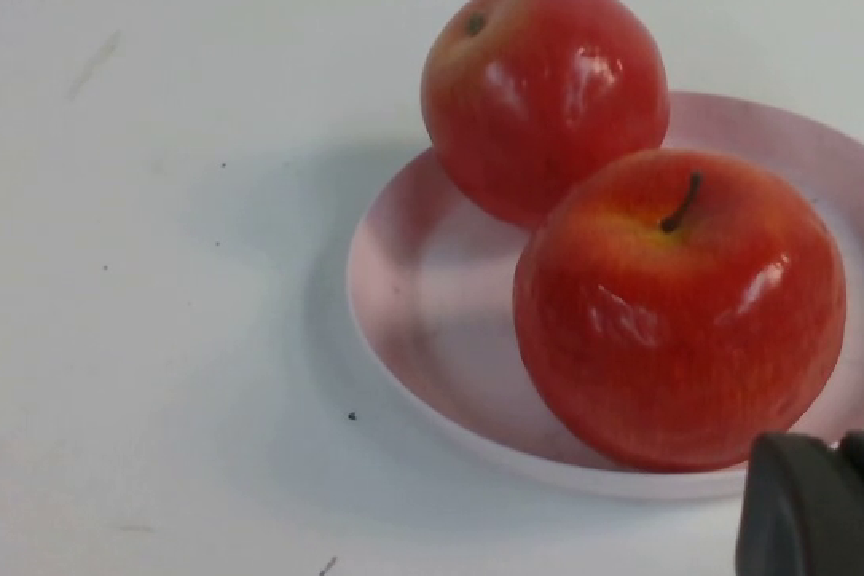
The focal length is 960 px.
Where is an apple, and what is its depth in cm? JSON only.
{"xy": [683, 288], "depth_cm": 23.2}
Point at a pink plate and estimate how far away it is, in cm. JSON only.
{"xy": [431, 262], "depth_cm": 32.7}
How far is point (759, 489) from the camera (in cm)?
10.7
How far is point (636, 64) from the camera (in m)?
0.300
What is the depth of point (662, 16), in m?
0.455
